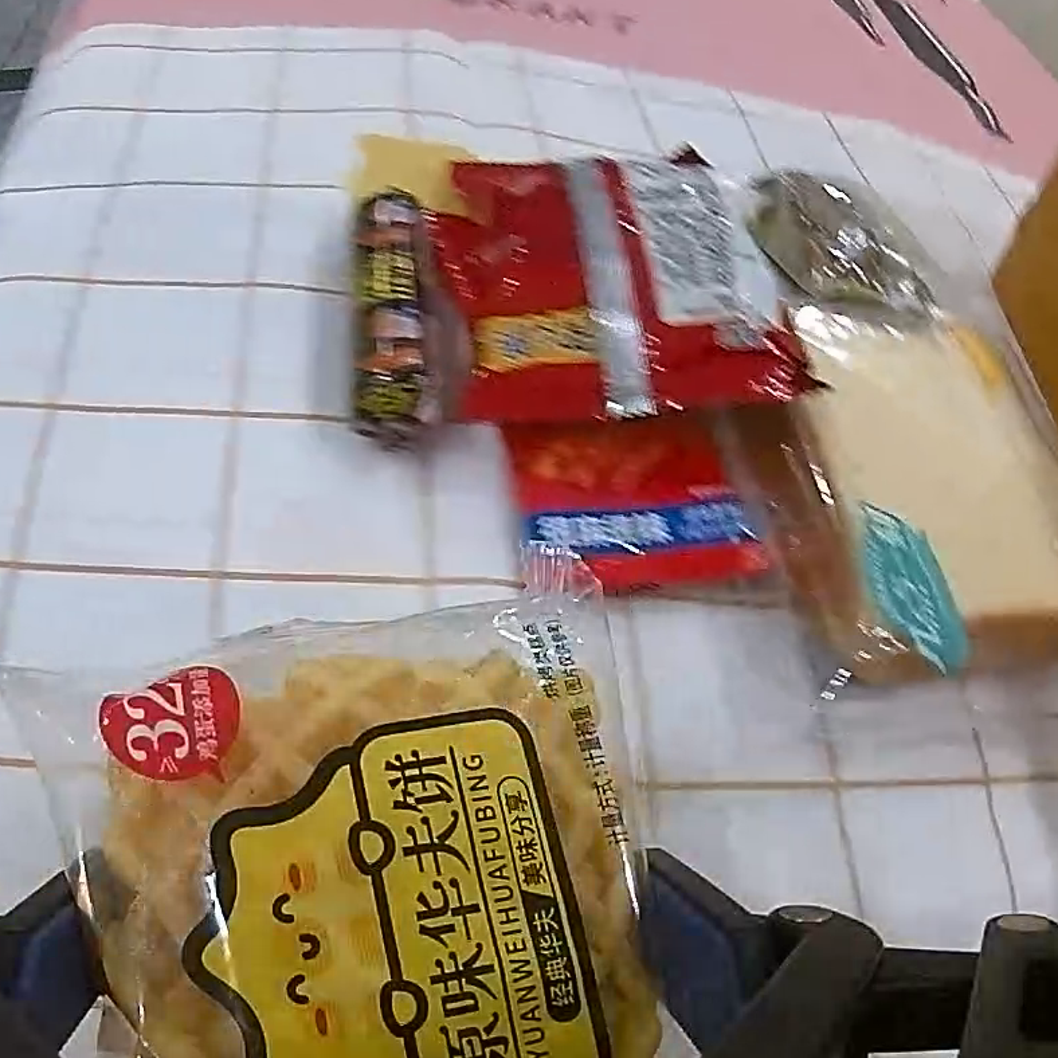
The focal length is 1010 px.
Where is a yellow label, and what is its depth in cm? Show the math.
Location: (391, 941)
Opposite edges: (199, 983), (570, 889)
Apparent size = sqrt((570 - 199)^2 + (983 - 889)^2) = 383 px
Actual size ≈ 4.6 cm
Depth = focal length * actual size / apparent size = 1010 * 4.6 / 383 = 12.1 cm
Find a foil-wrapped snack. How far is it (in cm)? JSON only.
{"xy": [831, 238], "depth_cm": 27.8}
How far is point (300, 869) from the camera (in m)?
0.117
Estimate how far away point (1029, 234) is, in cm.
29.5
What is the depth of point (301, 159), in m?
0.299
